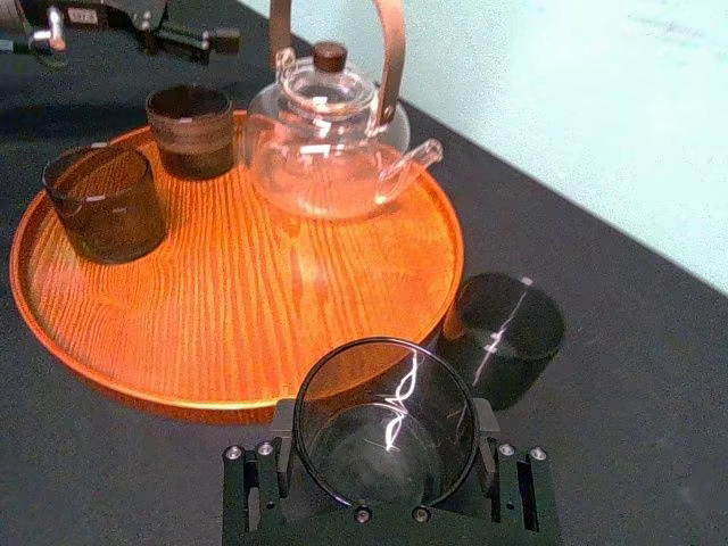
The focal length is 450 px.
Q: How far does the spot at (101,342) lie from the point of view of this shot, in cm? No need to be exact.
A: 27 cm.
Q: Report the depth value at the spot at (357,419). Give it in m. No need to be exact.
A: 0.20 m.
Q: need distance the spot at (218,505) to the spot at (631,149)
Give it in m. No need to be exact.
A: 0.42 m.
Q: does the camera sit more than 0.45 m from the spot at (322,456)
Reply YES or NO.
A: NO.
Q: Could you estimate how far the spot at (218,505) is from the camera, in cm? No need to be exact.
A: 22 cm.
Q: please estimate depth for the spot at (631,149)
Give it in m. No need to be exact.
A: 0.40 m.
